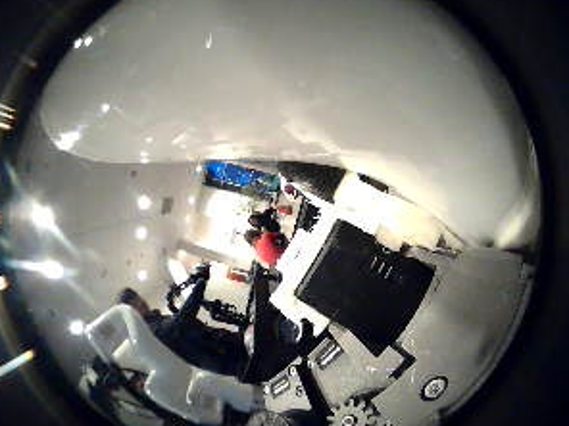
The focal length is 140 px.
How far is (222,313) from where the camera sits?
0.913m

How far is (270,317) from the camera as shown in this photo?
2.152 ft

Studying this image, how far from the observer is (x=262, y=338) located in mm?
489

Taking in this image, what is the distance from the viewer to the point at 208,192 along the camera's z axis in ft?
18.051

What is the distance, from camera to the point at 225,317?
2.925 feet

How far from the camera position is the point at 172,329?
588mm

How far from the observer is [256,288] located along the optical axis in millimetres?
857
